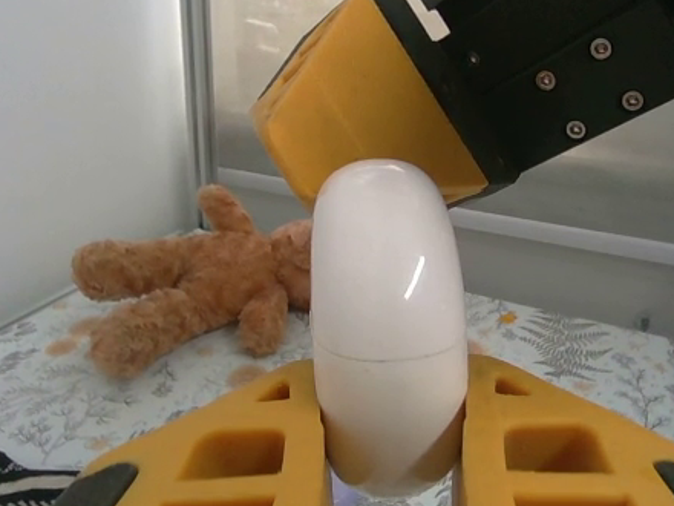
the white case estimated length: 1.7 inches.
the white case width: 0.8 inches.
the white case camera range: 2.9 inches.
